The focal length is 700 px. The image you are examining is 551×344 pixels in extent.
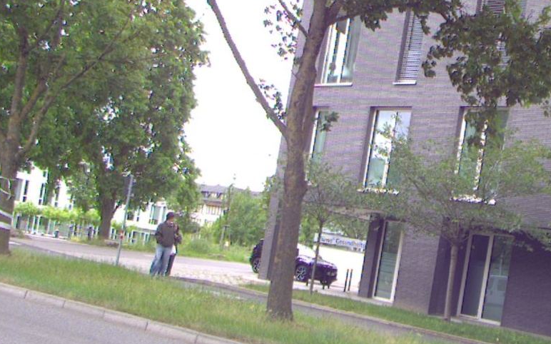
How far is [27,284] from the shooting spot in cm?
1289

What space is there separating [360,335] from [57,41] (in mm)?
11159

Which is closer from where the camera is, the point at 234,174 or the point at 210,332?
the point at 210,332

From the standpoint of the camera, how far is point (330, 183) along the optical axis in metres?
19.4

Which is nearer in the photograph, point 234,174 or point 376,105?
point 376,105

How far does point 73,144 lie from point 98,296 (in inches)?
975

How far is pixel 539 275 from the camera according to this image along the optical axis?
19417mm

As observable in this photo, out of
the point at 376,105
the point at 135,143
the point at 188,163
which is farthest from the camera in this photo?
the point at 188,163

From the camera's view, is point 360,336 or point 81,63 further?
point 81,63

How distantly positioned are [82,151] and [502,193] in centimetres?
2447

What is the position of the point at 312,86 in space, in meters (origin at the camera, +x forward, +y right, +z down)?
(12.31, 0.66, -1.39)

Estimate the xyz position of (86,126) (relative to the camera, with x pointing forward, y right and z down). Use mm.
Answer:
(35339, -8555, -1893)

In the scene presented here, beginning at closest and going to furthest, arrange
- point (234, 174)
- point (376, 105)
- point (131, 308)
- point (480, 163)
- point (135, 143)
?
point (131, 308) < point (480, 163) < point (376, 105) < point (135, 143) < point (234, 174)

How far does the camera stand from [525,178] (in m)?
15.5

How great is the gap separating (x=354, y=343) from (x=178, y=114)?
27151mm

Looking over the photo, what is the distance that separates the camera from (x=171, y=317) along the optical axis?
10.7 metres

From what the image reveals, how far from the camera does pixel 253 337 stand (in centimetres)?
941

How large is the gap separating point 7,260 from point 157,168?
1968cm

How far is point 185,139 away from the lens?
38.4 metres

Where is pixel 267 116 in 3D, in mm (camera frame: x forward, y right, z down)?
(11681, -95, -833)

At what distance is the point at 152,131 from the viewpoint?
36178mm

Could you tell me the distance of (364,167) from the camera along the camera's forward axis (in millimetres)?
23407

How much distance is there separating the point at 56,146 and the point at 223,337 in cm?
2491
